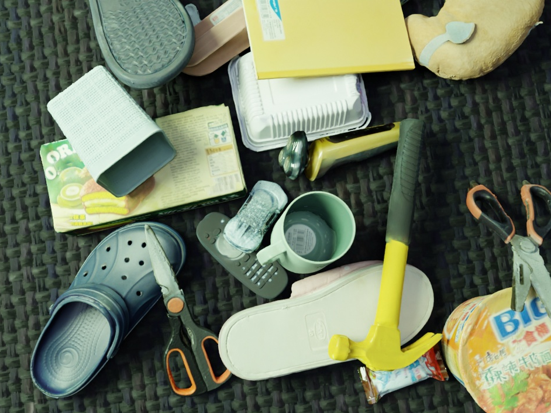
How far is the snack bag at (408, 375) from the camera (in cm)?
66.3
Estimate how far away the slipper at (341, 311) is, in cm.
65.6
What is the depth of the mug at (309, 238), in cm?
63.6
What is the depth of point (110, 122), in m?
0.565
